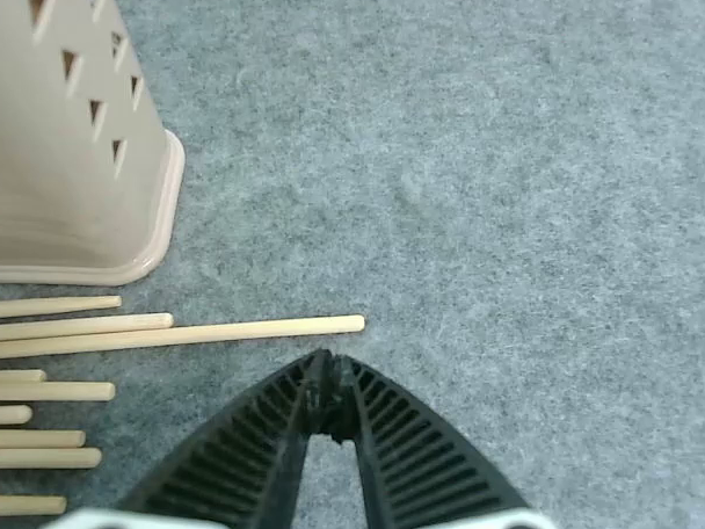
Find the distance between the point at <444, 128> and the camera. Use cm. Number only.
22.9
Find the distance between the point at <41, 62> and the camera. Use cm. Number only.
11.9
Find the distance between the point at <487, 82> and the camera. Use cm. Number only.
24.3
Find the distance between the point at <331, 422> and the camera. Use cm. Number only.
11.9
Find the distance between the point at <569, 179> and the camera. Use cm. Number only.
21.7
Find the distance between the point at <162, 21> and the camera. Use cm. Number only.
25.7
